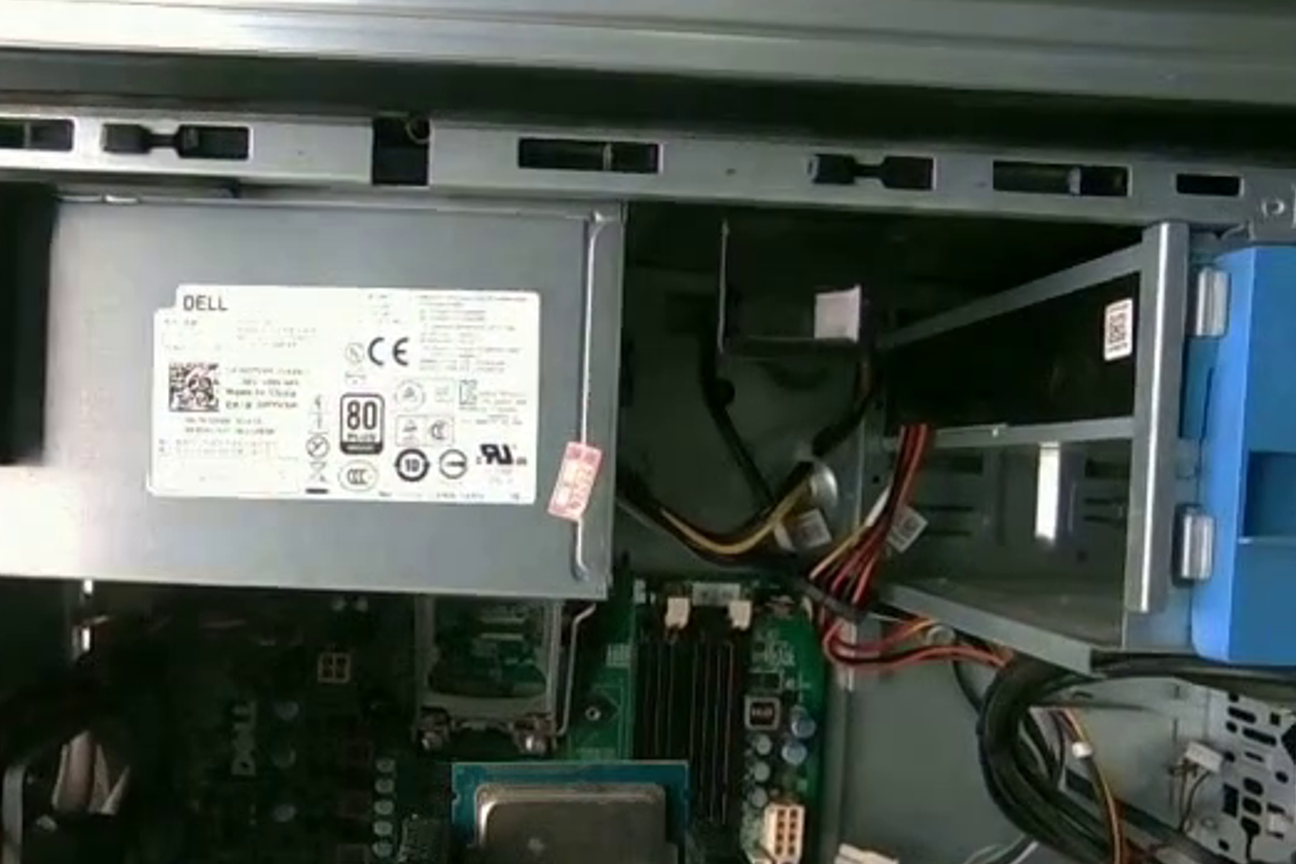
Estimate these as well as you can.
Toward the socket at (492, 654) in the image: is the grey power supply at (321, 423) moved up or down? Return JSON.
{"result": "down"}
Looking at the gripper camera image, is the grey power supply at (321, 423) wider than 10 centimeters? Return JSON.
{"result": false}
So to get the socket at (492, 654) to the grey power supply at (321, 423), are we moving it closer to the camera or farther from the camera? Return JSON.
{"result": "closer"}
